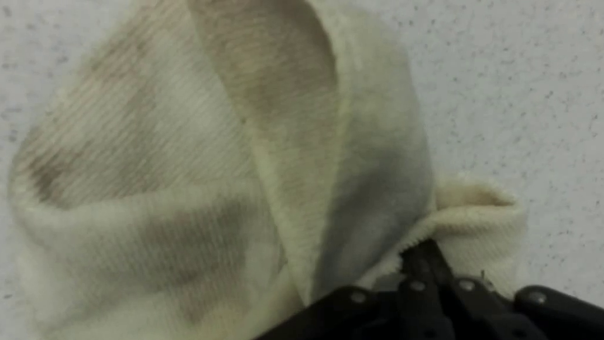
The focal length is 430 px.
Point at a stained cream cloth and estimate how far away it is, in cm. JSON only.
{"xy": [210, 223], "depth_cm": 14.8}
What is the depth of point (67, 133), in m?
0.127
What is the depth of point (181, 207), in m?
0.143
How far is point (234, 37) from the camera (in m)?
0.135
